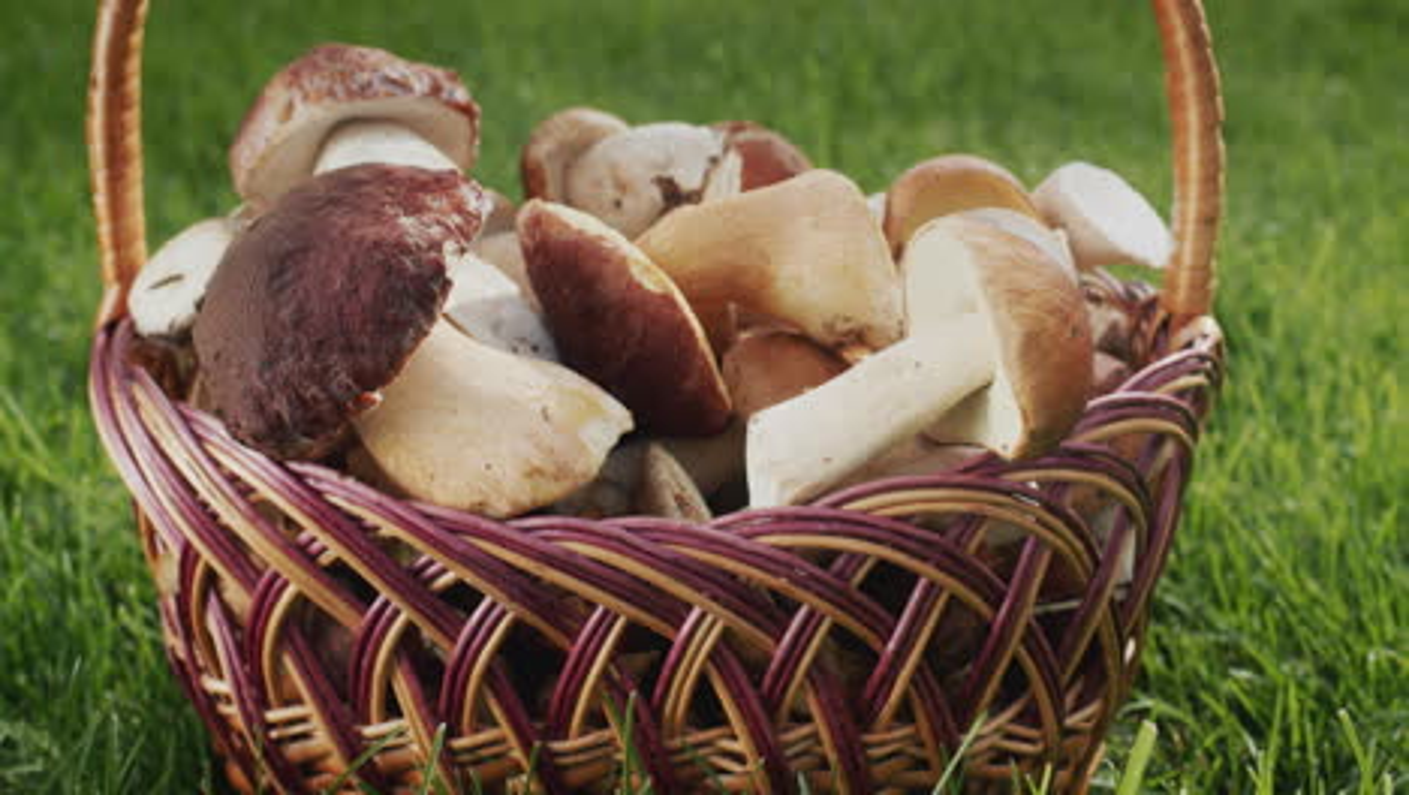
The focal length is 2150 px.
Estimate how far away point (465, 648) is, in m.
0.621
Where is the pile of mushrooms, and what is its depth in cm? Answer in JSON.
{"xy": [627, 299], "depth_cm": 67.9}
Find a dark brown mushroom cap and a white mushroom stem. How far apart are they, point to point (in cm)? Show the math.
Dark brown mushroom cap: at (329, 302), depth ≈ 63.0 cm
White mushroom stem: at (489, 429), depth ≈ 64.8 cm
Difference in the image plane ≈ 5.8 cm
Depth difference = 64.8 − 63.0 = 1.8 cm
Straight-line distance = √(difference in the image plane² + depth difference²) = √(5.8² + 1.8²) = 6.1 cm
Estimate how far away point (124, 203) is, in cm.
75.4
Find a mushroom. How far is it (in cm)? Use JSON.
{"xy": [943, 368], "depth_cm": 64.7}
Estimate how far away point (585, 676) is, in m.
0.617
